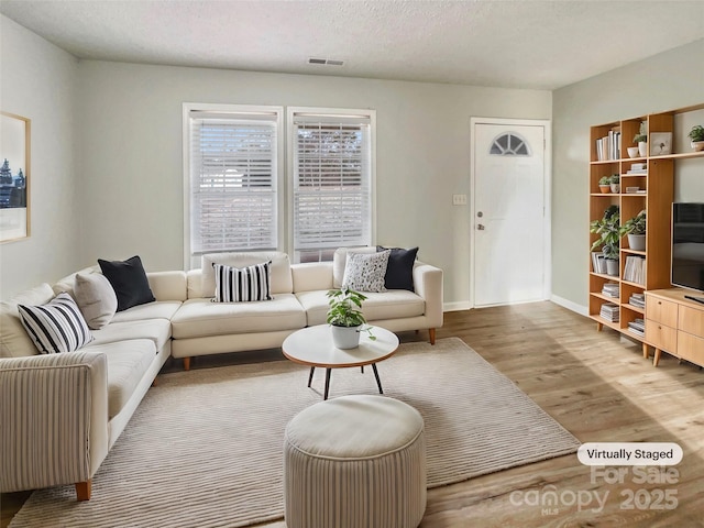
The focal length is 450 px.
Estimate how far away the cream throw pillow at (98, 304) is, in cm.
307.2
